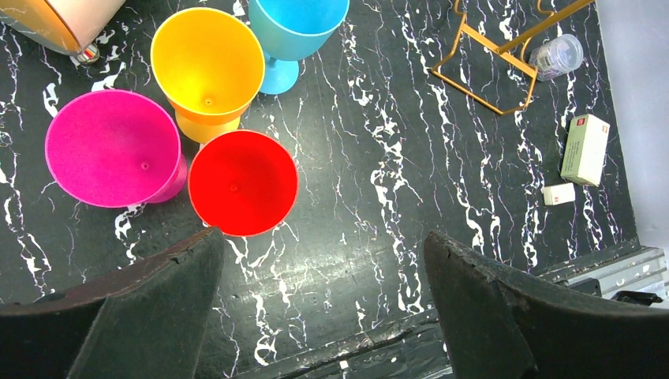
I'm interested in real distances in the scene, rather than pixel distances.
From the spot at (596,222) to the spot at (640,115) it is 0.226 metres.
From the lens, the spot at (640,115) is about 0.644 metres away.
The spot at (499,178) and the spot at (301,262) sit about 0.351 metres from each other.
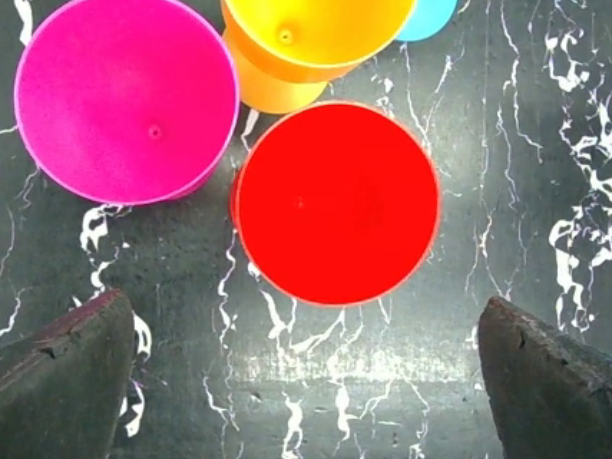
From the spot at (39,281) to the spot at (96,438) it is 0.298 metres.
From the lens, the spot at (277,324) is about 0.414 metres away.
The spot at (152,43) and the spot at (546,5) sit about 0.297 metres from each other.
